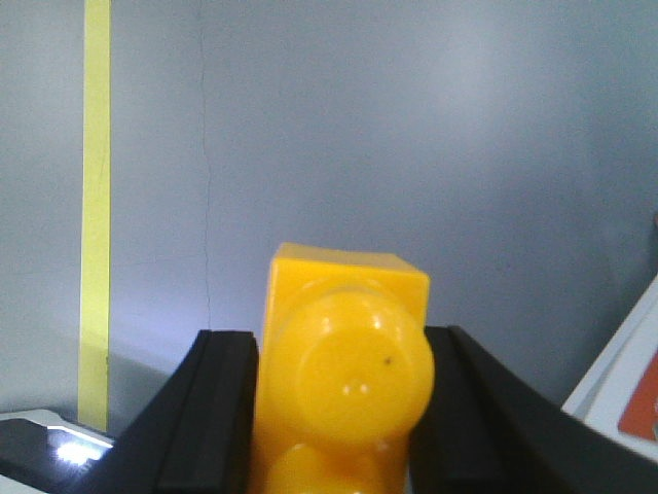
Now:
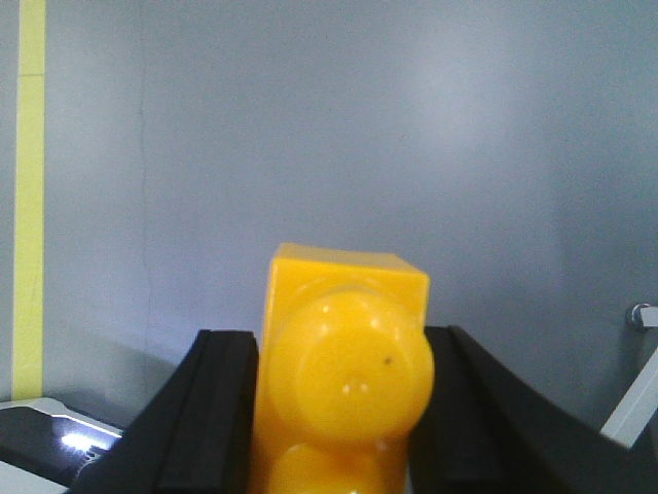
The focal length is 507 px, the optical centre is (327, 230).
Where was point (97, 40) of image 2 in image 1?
out of view
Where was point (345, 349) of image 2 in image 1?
moved
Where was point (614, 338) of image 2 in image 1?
[645, 239]
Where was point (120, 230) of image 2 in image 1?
[184, 124]
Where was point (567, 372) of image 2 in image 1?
[601, 269]
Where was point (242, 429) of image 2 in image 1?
on the gripper
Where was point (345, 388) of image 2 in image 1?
moved
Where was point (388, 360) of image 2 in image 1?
moved
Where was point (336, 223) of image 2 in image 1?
[384, 126]
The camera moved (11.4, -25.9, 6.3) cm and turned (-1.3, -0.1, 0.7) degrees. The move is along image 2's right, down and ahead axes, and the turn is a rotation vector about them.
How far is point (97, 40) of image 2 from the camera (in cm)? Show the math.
Same point in image 1: out of view, so can't triangulate
Depth by eye ≈ 112.9 cm
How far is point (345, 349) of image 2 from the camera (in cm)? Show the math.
Same point in image 1: it moved, so can't triangulate
Depth by eye ≈ 9.7 cm
